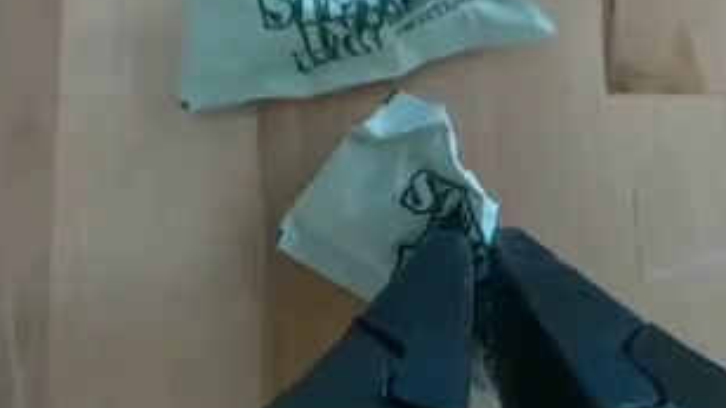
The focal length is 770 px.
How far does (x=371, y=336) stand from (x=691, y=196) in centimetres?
7.4

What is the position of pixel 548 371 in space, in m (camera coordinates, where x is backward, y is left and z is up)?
(-0.078, -0.019, -0.017)

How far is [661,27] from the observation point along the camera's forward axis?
0.12m

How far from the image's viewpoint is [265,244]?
121 millimetres

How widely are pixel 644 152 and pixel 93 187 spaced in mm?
87

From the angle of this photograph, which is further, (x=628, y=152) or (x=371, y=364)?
(x=628, y=152)

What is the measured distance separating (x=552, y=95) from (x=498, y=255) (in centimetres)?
3.8

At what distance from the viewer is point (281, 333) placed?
4.76 inches

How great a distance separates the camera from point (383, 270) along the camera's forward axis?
0.376 ft

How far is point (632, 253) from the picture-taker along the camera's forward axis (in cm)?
12.3

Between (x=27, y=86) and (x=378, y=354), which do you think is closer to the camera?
(x=378, y=354)

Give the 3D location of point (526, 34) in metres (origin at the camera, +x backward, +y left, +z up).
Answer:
(-0.117, -0.026, 0.027)

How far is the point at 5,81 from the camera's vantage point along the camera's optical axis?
0.12 meters

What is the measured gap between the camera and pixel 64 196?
0.12 meters

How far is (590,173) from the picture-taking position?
123 mm

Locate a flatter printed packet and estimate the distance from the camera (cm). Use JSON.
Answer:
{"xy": [357, 17], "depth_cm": 11.1}
